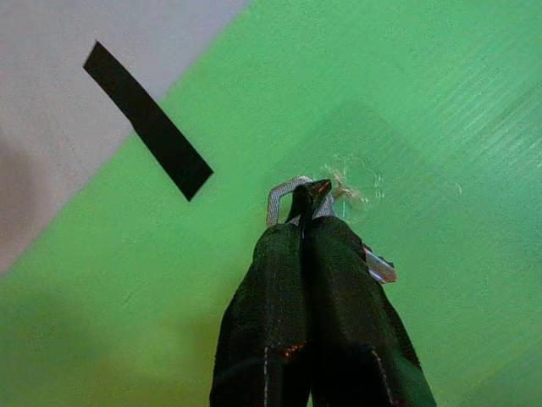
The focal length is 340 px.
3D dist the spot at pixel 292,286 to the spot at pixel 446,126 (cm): 8.5
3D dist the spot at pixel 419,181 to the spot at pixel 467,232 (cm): 2.2
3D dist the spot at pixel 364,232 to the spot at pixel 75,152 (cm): 15.0
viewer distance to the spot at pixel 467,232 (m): 0.109
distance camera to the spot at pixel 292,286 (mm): 68
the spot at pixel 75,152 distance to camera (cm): 17.7
